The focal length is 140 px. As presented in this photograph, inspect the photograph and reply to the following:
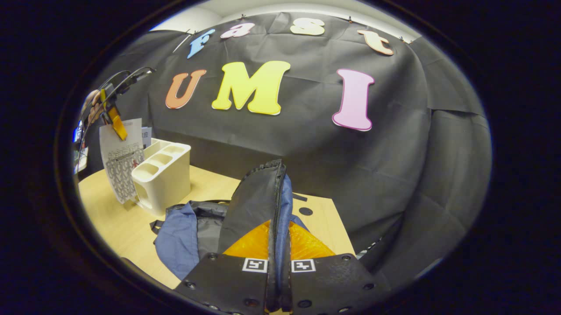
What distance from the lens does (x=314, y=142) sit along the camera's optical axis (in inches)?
21.35

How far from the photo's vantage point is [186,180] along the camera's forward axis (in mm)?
442

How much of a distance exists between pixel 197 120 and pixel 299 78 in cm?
55.1

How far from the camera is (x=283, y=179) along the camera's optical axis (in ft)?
0.53

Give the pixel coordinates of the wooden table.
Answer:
[114, 218]

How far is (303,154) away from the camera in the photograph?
569 millimetres

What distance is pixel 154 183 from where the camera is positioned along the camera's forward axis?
265mm

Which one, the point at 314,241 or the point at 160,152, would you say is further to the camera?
the point at 160,152

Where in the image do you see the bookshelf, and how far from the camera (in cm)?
(164, 175), 30.8 cm

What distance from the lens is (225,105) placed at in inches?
23.13

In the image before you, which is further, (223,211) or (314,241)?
(223,211)

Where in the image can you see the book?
(121,164)

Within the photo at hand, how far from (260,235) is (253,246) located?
0.02 m

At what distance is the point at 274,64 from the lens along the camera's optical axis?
485mm

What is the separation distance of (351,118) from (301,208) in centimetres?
44.4

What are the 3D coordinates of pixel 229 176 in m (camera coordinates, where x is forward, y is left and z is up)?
(0.685, 0.239, -0.029)

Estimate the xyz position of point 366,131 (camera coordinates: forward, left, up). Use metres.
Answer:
(0.475, -0.351, 0.175)

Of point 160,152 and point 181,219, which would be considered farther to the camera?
point 160,152

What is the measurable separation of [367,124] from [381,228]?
0.59m

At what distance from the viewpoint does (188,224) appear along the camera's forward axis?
0.29 meters
